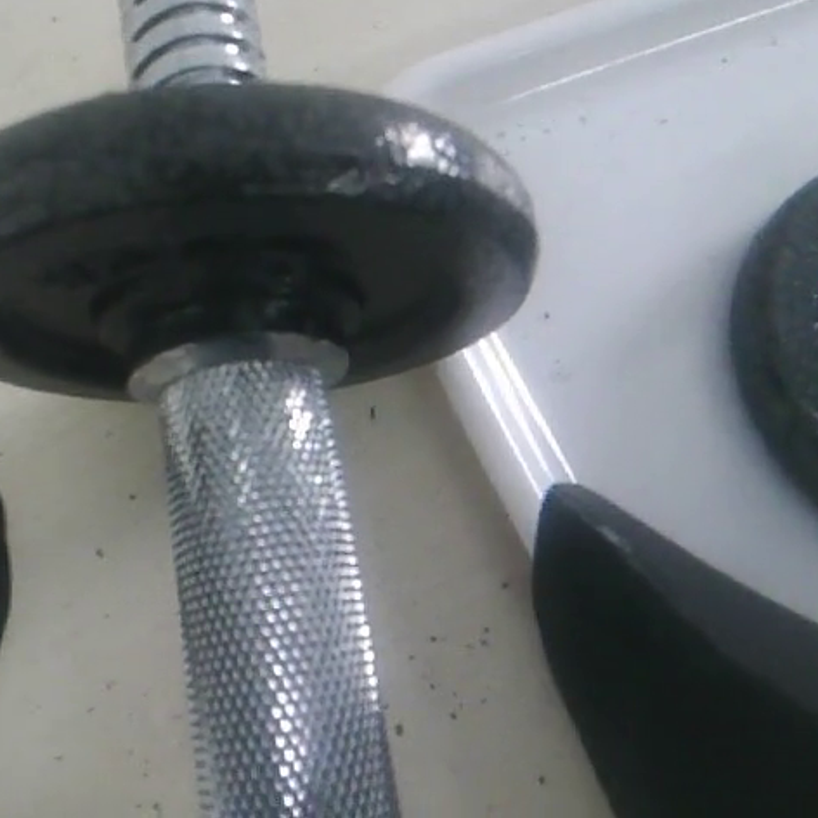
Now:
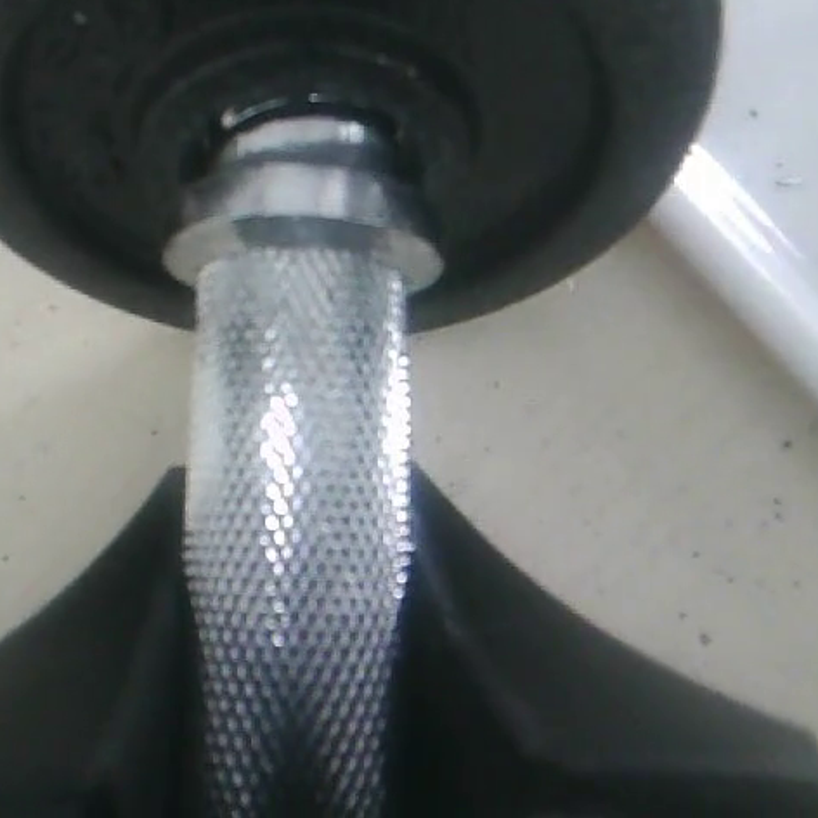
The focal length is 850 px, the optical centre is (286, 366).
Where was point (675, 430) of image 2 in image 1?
[423, 553]
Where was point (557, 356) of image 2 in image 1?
[348, 472]
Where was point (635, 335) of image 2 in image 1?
[413, 470]
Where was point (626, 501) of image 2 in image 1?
[370, 603]
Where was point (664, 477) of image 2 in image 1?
[405, 590]
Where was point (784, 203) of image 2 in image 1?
[553, 392]
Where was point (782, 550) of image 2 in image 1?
[479, 669]
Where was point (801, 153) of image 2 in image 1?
[577, 356]
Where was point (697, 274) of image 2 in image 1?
[473, 433]
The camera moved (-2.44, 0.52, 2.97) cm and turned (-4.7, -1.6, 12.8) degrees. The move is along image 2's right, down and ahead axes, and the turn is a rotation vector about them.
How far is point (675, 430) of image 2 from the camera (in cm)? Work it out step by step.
In image 1: (423, 553)
Lens distortion: small
Without the rotation = (423, 553) rotated by (4.7, 1.6, -12.8) degrees = (475, 445)
Shift in x = 475 - 675 = -200 px
Pixels from centre = 475 - 286 = 189 px
Depth = (focal length × move right - pixels from centre × move ahead) / shift = (850 × (-2.44) - 189 × 2.97) / (-200) = (-2074 - 561.33) / (-200) = -2635.33 / (-200) = 13.2 cm
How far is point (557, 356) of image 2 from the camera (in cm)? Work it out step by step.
In image 1: (348, 472)
Lens distortion: small
Without the rotation = (348, 472) rotated by (4.7, 1.6, -12.8) degrees = (385, 384)
Shift in x = 385 - 557 = -172 px
Pixels from centre = 385 - 286 = 99 px
Depth = (focal length × move right - pixels from centre × move ahead) / shift = (850 × (-2.44) - 99 × 2.97) / (-172) = (-2074 - 294.03) / (-172) = -2368.03 / (-172) = 13.8 cm
